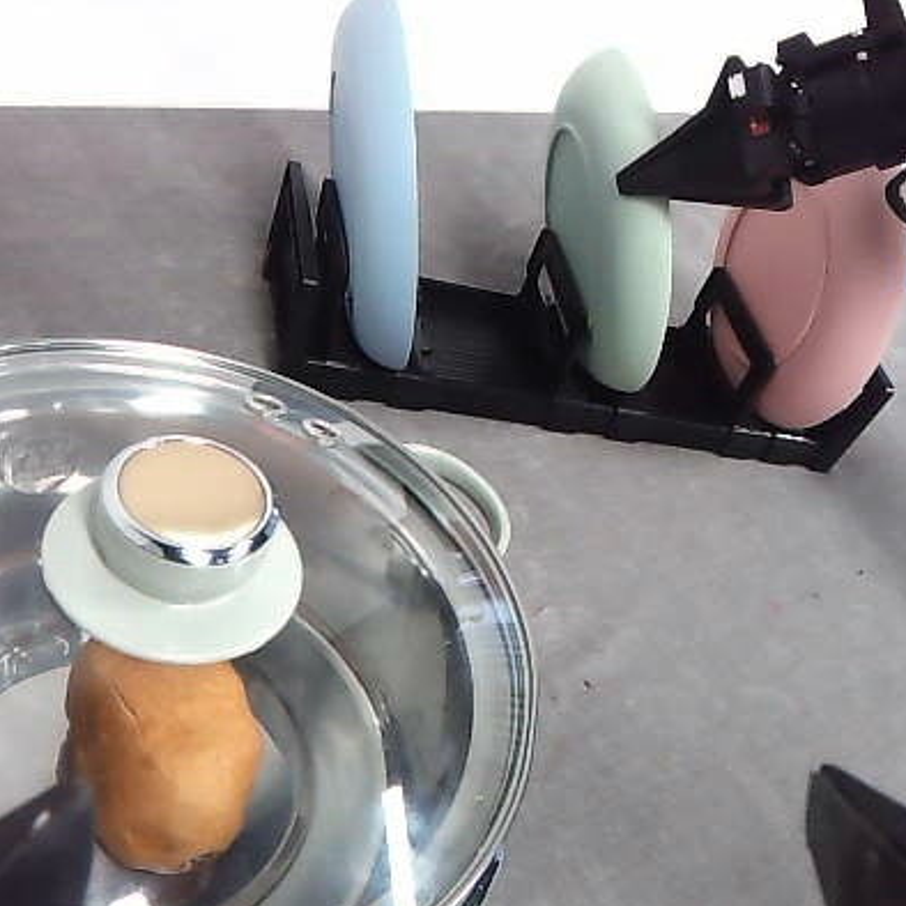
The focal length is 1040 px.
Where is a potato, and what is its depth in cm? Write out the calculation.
Pixel: (169, 734)
Edge pixels: (74, 749), (256, 777)
Size in pixels = √((256 − 74)² + (777 − 749)²) = 184 px
Real size ≈ 6.1 cm
Depth = focal length × real size / size in pixels = 1040 × 6.1 / 184 = 34.5 cm
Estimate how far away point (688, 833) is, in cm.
50.9
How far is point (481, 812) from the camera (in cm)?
32.6
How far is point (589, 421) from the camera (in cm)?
69.2
